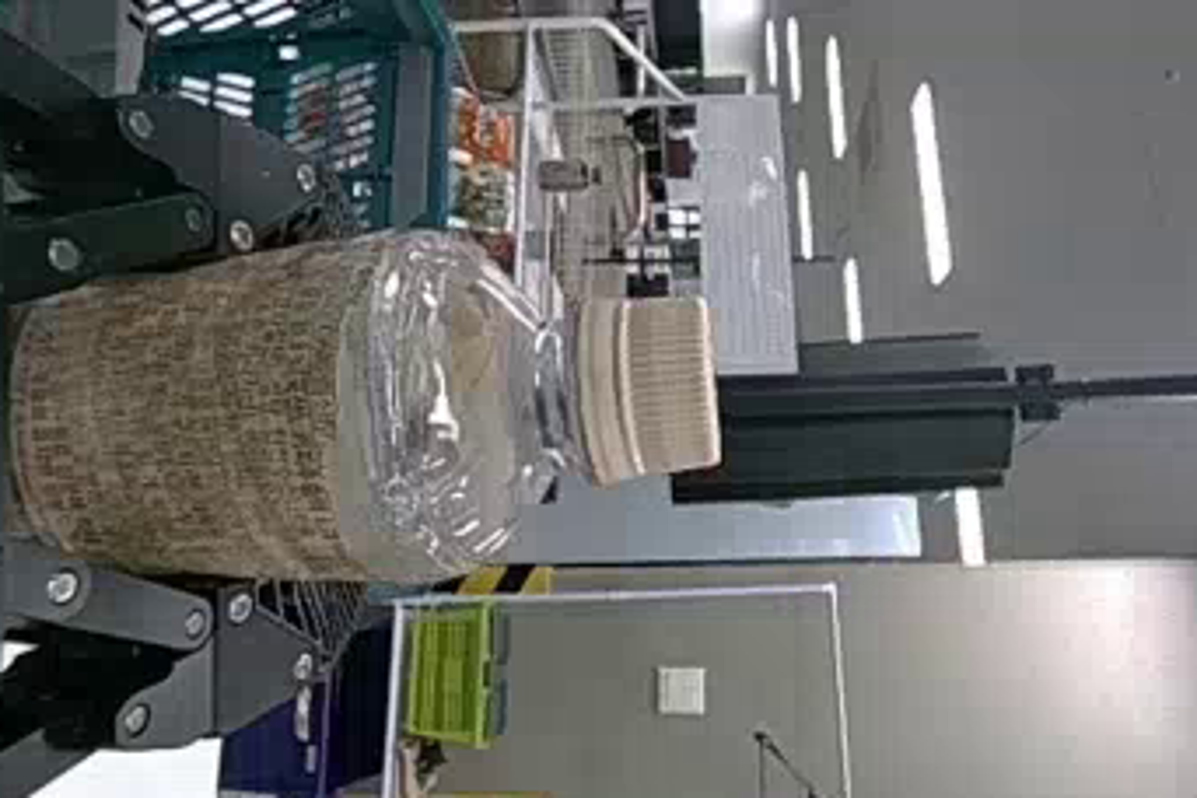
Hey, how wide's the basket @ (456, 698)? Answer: ~0.21 meters
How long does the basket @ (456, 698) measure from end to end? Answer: ~0.32 meters
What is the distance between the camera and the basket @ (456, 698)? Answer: ~1.88 meters
